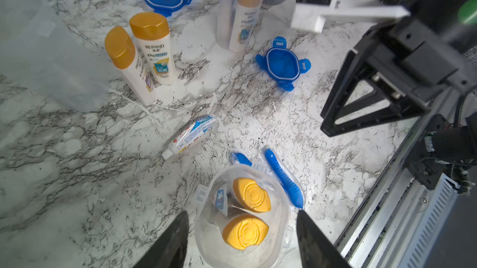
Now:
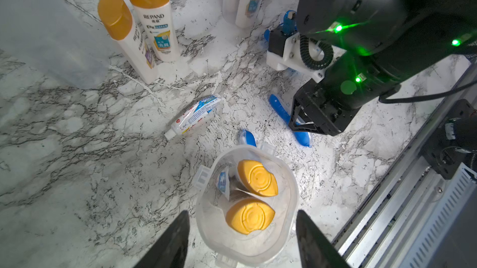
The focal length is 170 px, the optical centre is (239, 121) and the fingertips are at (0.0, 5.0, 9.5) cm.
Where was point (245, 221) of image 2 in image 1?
[240, 237]
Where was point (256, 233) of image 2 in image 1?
[252, 249]
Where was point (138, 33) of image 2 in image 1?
[140, 61]
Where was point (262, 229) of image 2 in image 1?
[257, 244]
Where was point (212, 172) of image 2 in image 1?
[209, 190]
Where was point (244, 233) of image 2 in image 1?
[240, 249]
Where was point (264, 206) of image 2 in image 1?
[258, 222]
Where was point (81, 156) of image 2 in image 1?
[79, 178]
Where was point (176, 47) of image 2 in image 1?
[174, 71]
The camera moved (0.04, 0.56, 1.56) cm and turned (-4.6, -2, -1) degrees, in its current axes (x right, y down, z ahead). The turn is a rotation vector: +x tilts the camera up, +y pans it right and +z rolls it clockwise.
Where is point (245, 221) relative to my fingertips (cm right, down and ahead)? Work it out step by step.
Same point in image 1: (240, 237)
Lens distortion: small
Corrected for the turn = (240, 237) rotated by (4.6, 2, 1) degrees = (244, 218)
Parallax in y = 218 - 221 = -3 px, too small to triangulate
Depth ~ 13.6 cm
Right of the camera ~ 0.5 cm
Down from the camera ~ 7.5 cm
From the fingertips = (right, down, depth) - fingertips = (0.5, 7.5, 13.6) - (0.0, 5.0, 9.5) = (0.5, 2.5, 4.1) cm
If I closed now, would that point be between the fingertips? no
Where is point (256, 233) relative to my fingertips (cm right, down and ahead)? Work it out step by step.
Same point in image 1: (252, 249)
Lens distortion: small
Corrected for the turn = (252, 249) rotated by (4.6, 2, 1) degrees = (255, 229)
Parallax in y = 229 - 233 = -4 px, too small to triangulate
Depth ~ 14.3 cm
Right of the camera ~ 1.5 cm
Down from the camera ~ 8.8 cm
From the fingertips = (right, down, depth) - fingertips = (1.5, 8.8, 14.3) - (0.0, 5.0, 9.5) = (1.5, 3.8, 4.8) cm
If I closed now, would that point be between the fingertips? no
